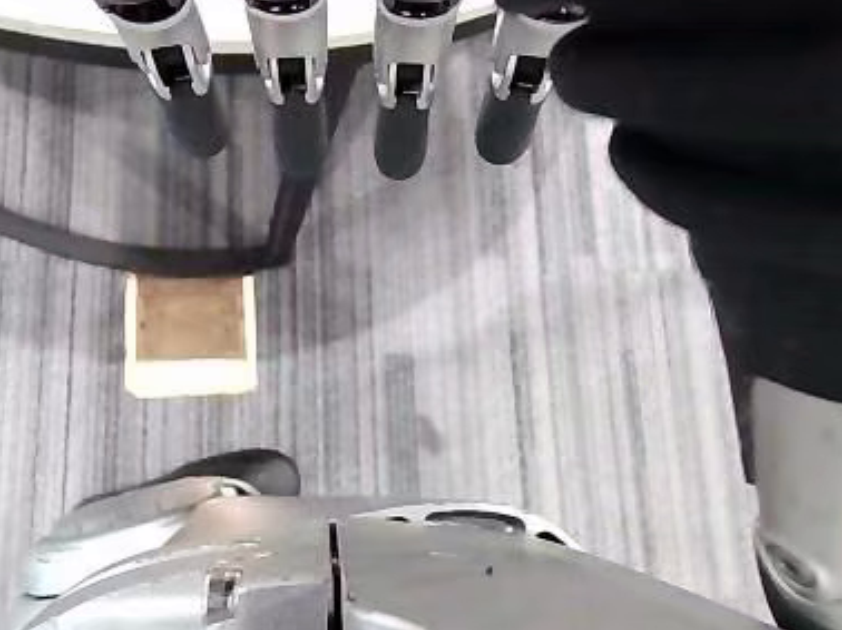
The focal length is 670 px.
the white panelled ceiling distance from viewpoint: not in view
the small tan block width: 0.111m
